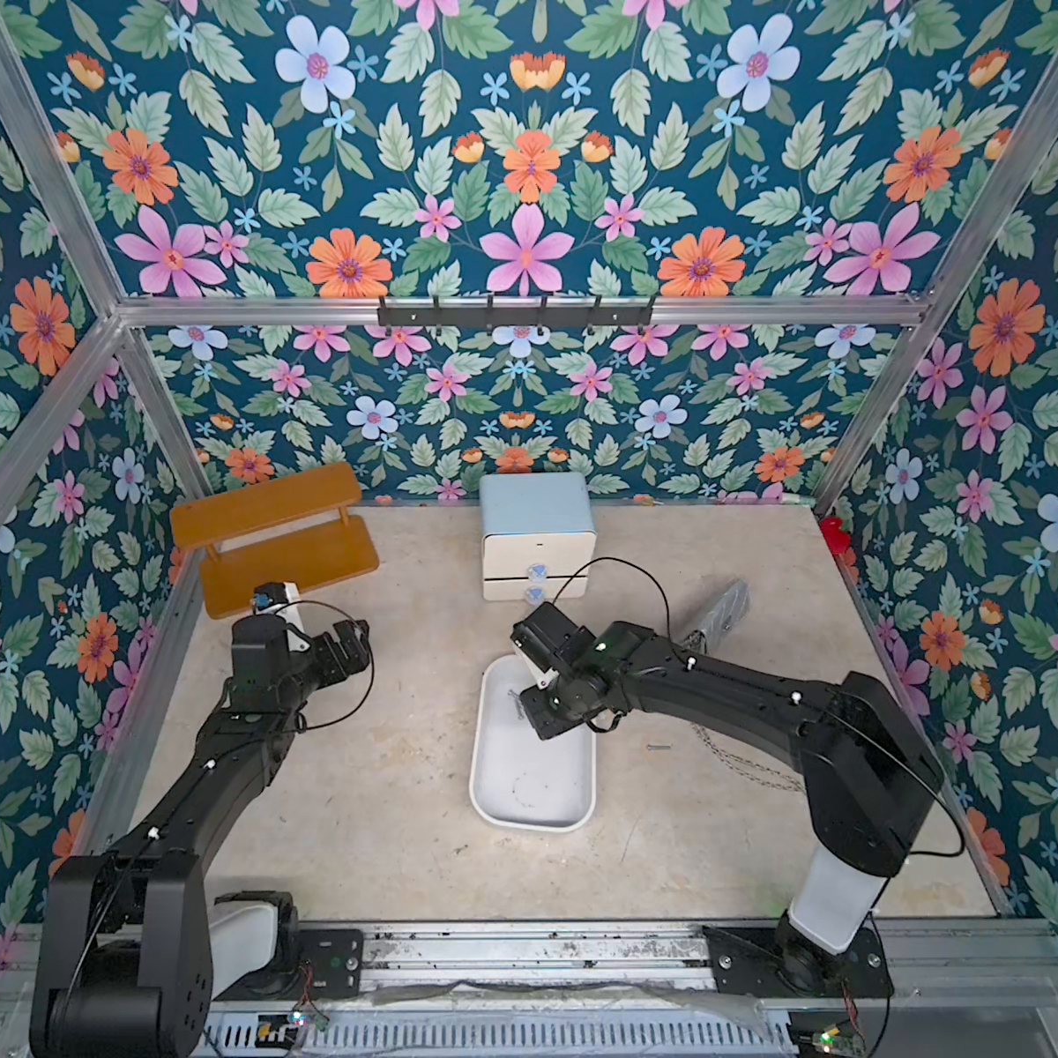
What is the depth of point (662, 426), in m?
1.135
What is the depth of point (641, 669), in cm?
60.5
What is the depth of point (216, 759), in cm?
57.9
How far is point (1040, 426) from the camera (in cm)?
78.8
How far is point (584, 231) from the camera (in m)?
0.882
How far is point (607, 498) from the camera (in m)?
1.254
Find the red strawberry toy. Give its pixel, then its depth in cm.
(838, 540), 119.5 cm
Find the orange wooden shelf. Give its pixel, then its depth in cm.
(345, 548), 116.1 cm
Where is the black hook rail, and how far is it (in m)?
(436, 315), 0.933 m
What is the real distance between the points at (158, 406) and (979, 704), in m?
1.313
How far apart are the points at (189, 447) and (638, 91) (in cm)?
88.7
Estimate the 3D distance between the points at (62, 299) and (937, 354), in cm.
124.6
